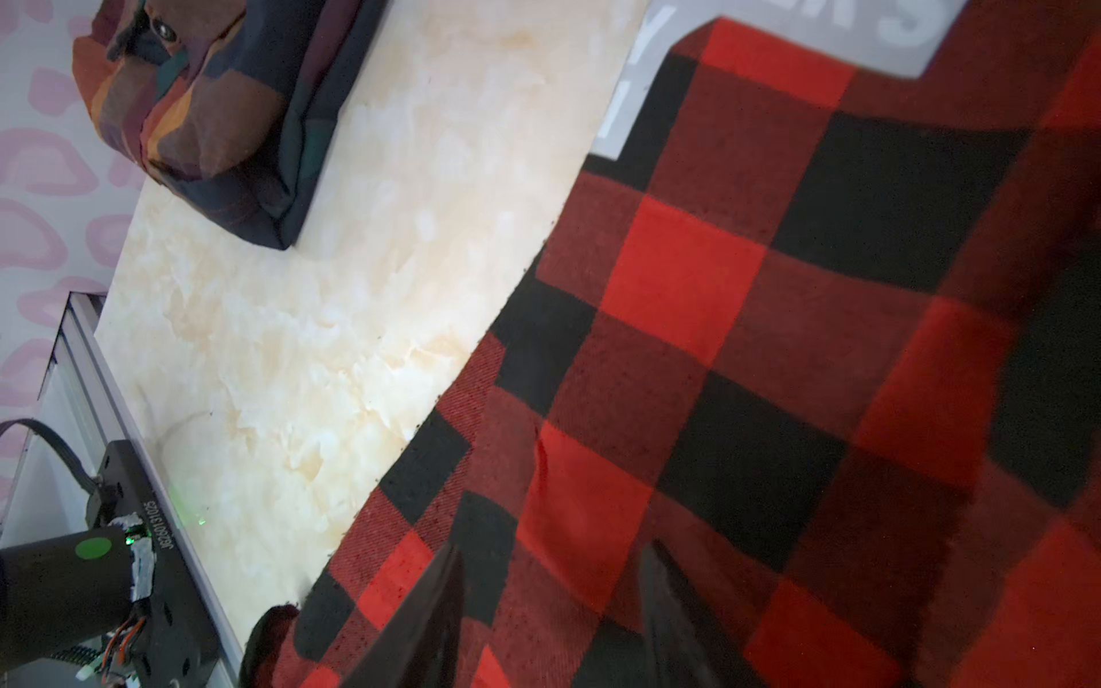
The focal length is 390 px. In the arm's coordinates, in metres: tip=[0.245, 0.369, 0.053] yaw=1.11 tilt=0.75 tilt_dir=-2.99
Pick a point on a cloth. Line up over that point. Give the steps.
Cloth: pixel (754, 380)
Spot straight below the gripper: (577, 535)
Error right in the picture ~ 0.048 m
Error up in the picture ~ 0.042 m
Picture right, in the arm's axes = (cos(yaw), sin(yaw)) = (cos(1.11), sin(1.11)) = (0.445, 0.896)
Picture up, in the arm's axes = (-sin(yaw), cos(yaw)) = (-0.896, 0.445)
Move = error right * picture right + error up * picture up = 0.048 * (0.445, 0.896) + 0.042 * (-0.896, 0.445) = (-0.016, 0.062) m
New position = tip + move = (0.245, 0.369) + (-0.016, 0.062) = (0.229, 0.431) m
Distance to move = sqrt((-0.016)**2 + 0.062**2) = 0.064 m
Lined up to begin with (within 0.02 m)? 0.064 >= 0.02, so no
